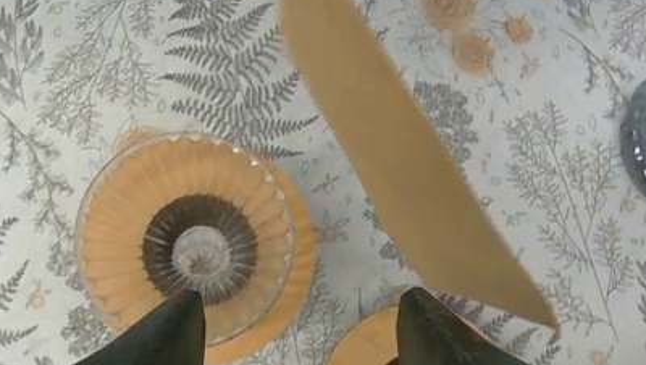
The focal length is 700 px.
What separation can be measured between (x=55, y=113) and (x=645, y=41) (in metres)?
0.421

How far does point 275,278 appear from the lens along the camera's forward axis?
0.360 metres

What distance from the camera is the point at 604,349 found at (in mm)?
466

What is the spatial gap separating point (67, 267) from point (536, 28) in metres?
0.366

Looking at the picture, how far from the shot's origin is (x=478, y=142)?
49.0 cm

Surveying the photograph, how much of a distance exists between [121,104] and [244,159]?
14.5cm

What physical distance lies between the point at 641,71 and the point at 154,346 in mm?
493

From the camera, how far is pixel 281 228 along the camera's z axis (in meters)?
0.365

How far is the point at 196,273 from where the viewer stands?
365 mm

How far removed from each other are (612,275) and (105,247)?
1.095ft

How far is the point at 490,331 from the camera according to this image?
0.462m

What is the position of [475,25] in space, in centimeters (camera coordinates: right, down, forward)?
(10.9, -11.2, 50.9)

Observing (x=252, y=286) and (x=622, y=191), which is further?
(x=622, y=191)

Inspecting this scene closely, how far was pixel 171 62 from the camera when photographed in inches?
19.02

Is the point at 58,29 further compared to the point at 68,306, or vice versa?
the point at 58,29

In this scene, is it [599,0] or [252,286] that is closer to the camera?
[252,286]

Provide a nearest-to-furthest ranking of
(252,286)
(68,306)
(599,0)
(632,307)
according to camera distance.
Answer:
(252,286), (68,306), (632,307), (599,0)

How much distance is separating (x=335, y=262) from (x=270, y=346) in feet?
0.227

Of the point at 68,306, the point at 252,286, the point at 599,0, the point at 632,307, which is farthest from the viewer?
the point at 599,0

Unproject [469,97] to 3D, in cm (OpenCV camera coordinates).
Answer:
(10.2, -5.9, 49.6)

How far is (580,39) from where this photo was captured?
51.3 centimetres

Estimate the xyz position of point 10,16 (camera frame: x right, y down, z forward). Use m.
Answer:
(-0.216, -0.114, 0.480)

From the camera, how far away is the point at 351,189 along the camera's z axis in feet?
1.558
